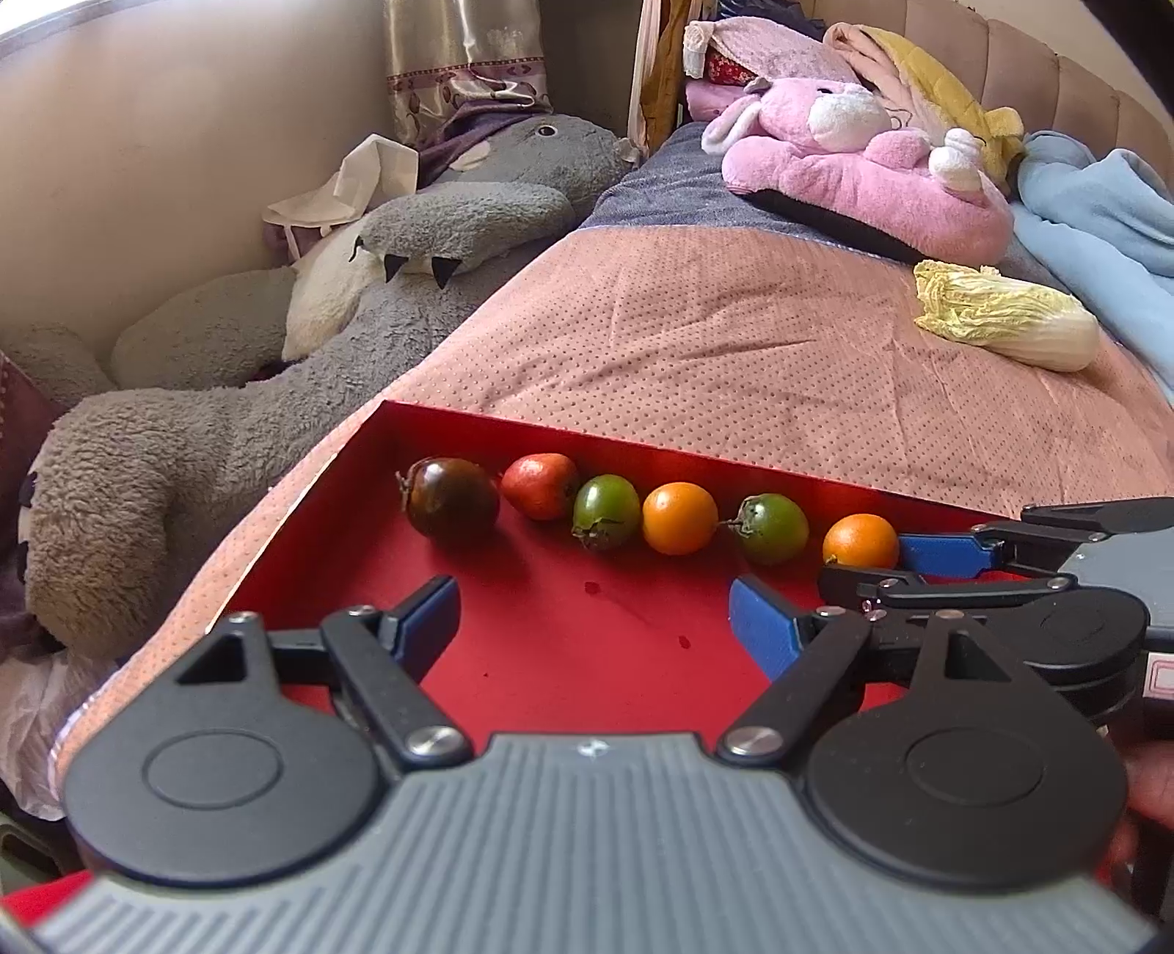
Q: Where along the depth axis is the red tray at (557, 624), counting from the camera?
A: 20.3 cm
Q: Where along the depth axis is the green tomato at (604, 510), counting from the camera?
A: 21.7 cm
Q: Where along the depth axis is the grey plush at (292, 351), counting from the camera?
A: 76.9 cm
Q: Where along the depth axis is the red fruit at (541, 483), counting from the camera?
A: 22.5 cm
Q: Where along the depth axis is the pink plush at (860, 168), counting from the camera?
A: 49.1 cm
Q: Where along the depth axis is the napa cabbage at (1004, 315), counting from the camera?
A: 37.6 cm
